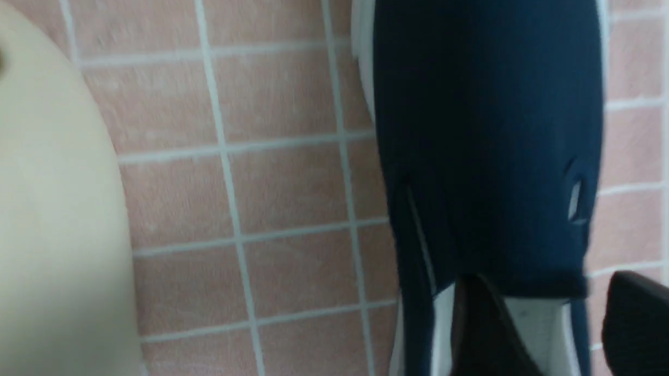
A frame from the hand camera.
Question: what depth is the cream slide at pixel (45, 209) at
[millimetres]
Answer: 161 millimetres.

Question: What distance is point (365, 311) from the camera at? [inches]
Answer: 8.8 inches.

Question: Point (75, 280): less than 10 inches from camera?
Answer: Yes.

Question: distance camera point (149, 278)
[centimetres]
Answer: 21.1 centimetres.

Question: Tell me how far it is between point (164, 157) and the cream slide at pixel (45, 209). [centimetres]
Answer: 5.3 centimetres.

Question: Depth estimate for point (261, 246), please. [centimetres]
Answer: 21.3 centimetres.

